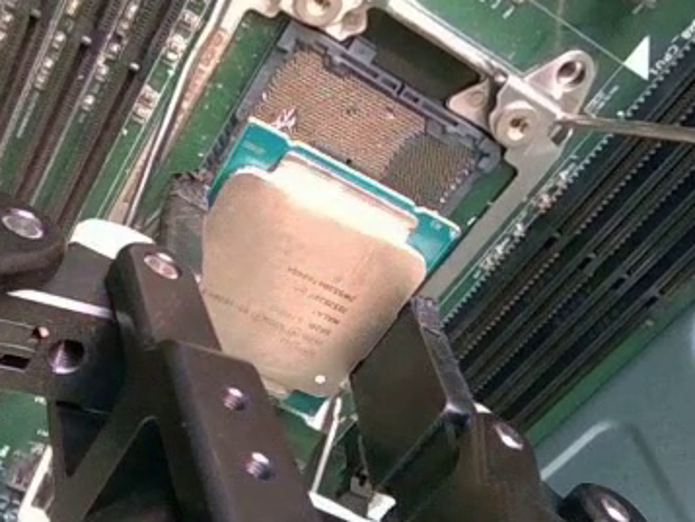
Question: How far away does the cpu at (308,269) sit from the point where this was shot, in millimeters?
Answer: around 145 millimeters

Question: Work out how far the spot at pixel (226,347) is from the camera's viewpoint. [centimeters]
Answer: around 15.1 centimeters

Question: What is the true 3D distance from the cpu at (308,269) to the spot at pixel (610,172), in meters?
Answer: around 0.069 meters

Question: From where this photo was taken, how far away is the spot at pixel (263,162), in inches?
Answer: around 5.4 inches

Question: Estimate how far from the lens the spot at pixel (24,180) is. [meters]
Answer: around 0.157 meters

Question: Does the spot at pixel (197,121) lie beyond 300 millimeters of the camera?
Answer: no

